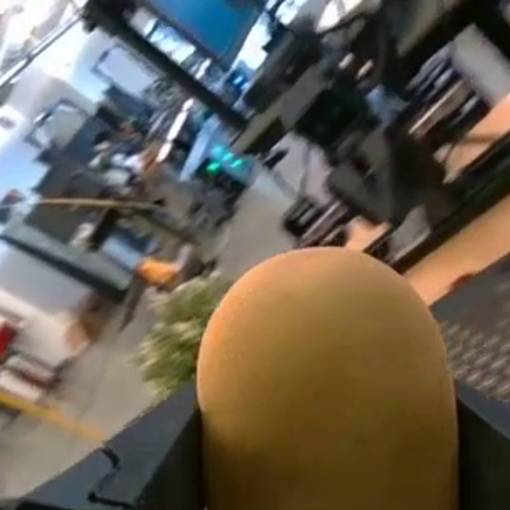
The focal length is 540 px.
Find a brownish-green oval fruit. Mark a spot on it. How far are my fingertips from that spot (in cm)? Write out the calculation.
Where the fingertips would meet: pixel (327, 399), depth ≈ 11.0 cm
Brownish-green oval fruit: pixel (330, 435), depth ≈ 8.4 cm
Forward = object depth - fingertip depth = 8.4 - 11.0 = -2.6 cm
Right of the fingertips ≈ -0.2 cm
Down from the fingertips ≈ 0.1 cm
Distance = √(forward² + right² + down²) = √((-2.6)² + (-0.2)² + 0.1²) = 2.6 cm
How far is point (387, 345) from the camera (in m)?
0.087
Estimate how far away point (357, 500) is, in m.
0.084
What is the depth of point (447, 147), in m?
0.614
